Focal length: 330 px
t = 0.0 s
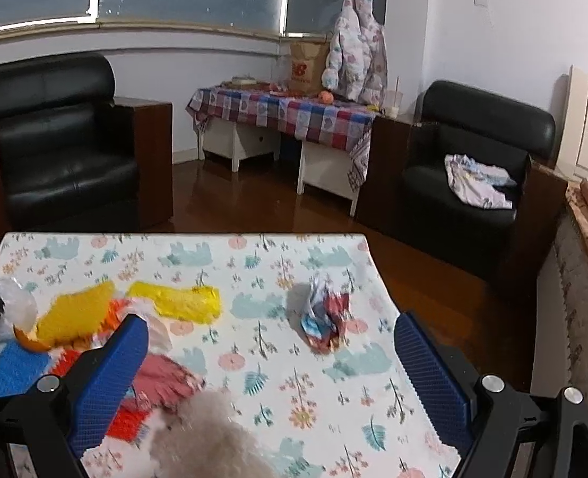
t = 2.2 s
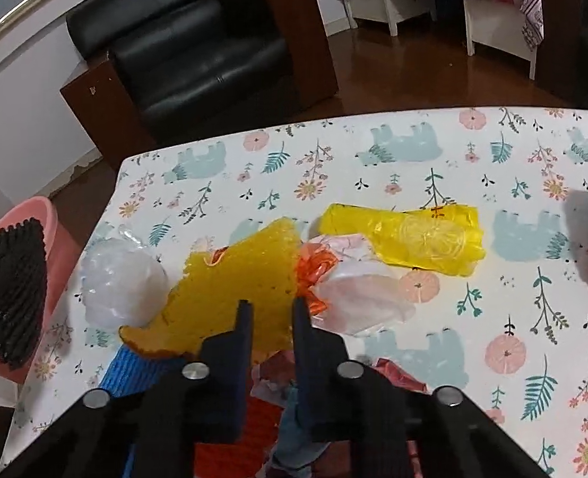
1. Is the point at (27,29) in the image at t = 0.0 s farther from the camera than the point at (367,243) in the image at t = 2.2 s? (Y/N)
Y
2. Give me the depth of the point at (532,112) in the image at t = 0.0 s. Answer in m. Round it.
1.3 metres
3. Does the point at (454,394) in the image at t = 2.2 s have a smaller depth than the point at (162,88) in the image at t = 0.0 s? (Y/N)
Y
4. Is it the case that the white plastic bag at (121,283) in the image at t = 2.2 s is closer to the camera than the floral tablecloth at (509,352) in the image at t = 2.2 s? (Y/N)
N
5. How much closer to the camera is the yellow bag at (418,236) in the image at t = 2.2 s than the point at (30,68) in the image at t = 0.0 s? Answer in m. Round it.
0.9 metres
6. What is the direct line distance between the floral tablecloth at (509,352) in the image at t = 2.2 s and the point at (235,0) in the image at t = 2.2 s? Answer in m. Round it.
1.4 metres
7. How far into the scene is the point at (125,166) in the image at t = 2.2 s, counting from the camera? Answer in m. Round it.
0.3 metres
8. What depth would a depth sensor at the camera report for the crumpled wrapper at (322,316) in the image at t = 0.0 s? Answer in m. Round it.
0.3 metres
